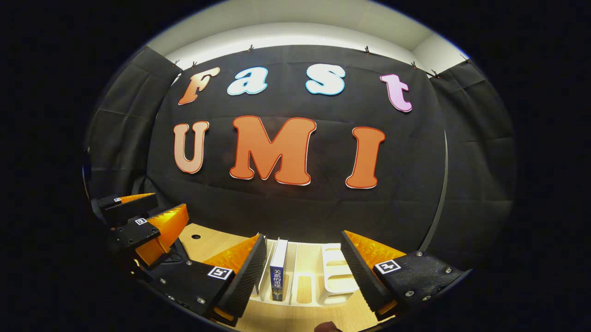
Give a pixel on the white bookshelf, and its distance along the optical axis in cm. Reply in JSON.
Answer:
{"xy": [335, 276], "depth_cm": 29.7}

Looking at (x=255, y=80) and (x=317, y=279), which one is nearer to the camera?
(x=317, y=279)

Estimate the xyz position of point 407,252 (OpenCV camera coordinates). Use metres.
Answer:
(0.740, 0.625, 0.624)

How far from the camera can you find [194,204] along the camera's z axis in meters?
0.69

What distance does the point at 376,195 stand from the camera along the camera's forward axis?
601mm

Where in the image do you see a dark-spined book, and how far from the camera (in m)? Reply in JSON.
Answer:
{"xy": [277, 272], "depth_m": 0.249}

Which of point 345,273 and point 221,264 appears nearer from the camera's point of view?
point 221,264

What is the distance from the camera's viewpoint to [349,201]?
61.4cm

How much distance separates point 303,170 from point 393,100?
582 mm

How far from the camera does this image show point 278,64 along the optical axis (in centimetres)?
55.6

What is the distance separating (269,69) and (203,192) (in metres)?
0.78

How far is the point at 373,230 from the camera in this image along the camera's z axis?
0.63 metres

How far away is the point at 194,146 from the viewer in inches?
24.39

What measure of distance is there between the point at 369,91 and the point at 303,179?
550mm

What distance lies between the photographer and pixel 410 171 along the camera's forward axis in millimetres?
570

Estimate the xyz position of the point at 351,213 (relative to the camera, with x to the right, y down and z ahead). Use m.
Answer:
(0.255, 0.226, 0.624)

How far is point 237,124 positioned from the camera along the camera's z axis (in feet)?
1.94

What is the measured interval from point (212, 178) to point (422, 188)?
1086 mm
